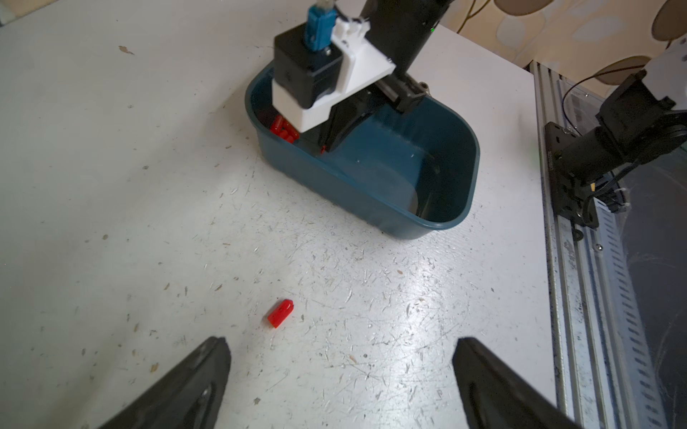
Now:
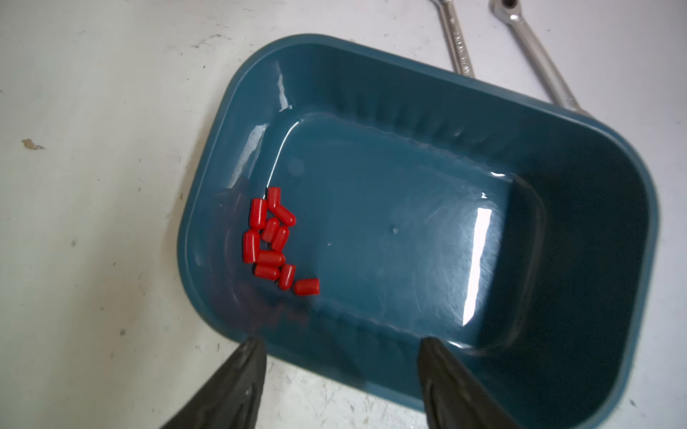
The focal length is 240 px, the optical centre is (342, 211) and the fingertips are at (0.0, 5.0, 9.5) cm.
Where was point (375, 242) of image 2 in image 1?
[346, 162]
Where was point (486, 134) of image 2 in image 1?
[410, 118]
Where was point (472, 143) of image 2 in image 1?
[402, 127]
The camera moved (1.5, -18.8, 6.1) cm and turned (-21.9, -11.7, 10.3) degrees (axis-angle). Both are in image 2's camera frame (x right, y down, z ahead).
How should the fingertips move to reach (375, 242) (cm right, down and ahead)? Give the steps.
Same point in image 1: (346, 162)
Lens distortion: small
Corrected for the turn = (346, 162) rotated by (21.9, 11.7, -10.3) degrees = (381, 45)
Shift in y = 45 - 242 = -197 px
Pixels from centre = 45 - 211 = -166 px
Depth = (focal length · move down - pixels from centre · move ahead) / shift = (240 · (-18.8) - (-166) · 6.1) / (-197) = (-4512 - (-1012.6)) / (-197) = -3499.4 / (-197) = 17.8 cm
Right of the camera ≈ 2.4 cm
Down from the camera ≈ 2.1 cm
Offset = (right, down, depth) - fingertips = (2.4, 2.1, 17.8) - (0.0, 5.0, 9.5) = (2.4, -2.9, 8.3) cm
Between the fingers? no
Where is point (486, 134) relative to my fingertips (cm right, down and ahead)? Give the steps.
Same point in image 1: (410, 118)
Lens distortion: small
Corrected for the turn = (410, 118) rotated by (21.9, 11.7, -10.3) degrees = (462, -53)
Shift in y = -53 - 134 = -187 px
Pixels from centre = -53 - 211 = -264 px
Depth = (focal length · move down - pixels from centre · move ahead) / shift = (240 · (-18.8) - (-264) · 6.1) / (-187) = (-4512 - (-1610.4)) / (-187) = -2901.6 / (-187) = 15.5 cm
Right of the camera ≈ 9.3 cm
Down from the camera ≈ -4.7 cm
Offset = (right, down, depth) - fingertips = (9.3, -4.7, 15.5) - (0.0, 5.0, 9.5) = (9.3, -9.7, 6.0) cm
Between the fingers? no
